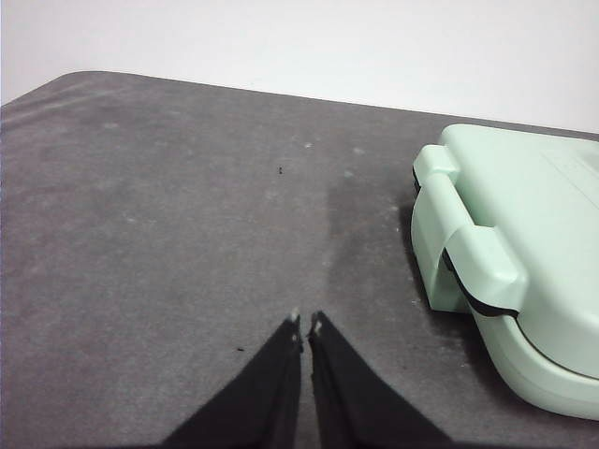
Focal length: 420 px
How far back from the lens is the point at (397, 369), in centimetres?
about 25.8 cm
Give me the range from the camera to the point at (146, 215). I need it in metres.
about 0.359 m
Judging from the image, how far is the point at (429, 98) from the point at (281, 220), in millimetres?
about 435 mm
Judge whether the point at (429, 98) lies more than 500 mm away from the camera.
yes
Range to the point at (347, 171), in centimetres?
about 47.8 cm
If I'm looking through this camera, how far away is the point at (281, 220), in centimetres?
about 37.8 cm
